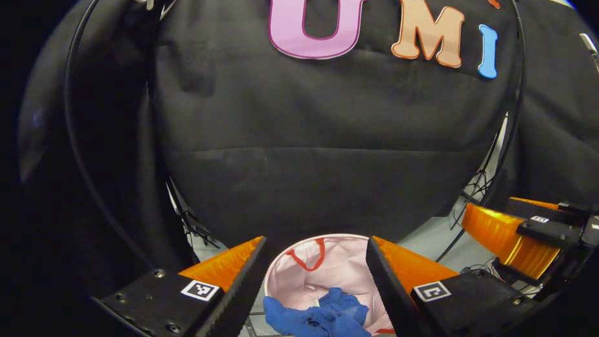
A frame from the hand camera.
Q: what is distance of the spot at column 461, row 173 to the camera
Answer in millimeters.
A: 673 mm
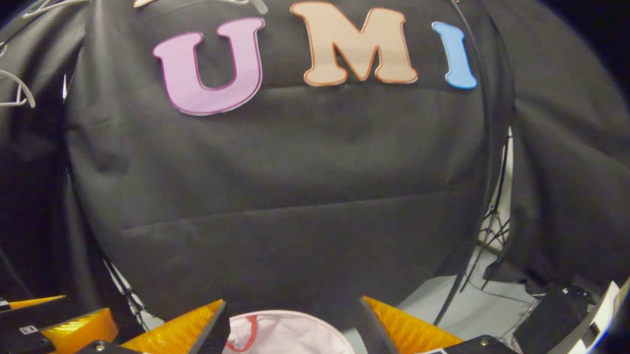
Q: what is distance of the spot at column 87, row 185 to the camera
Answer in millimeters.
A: 425 mm
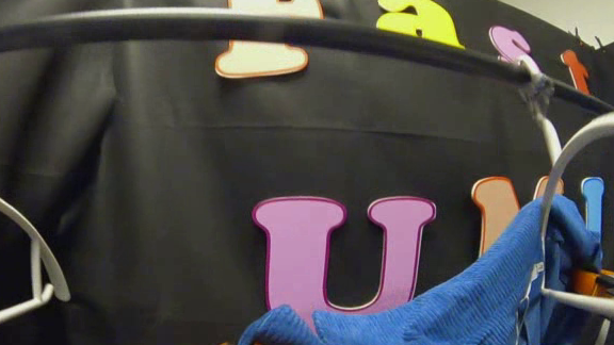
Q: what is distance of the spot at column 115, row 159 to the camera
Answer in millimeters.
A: 480 mm
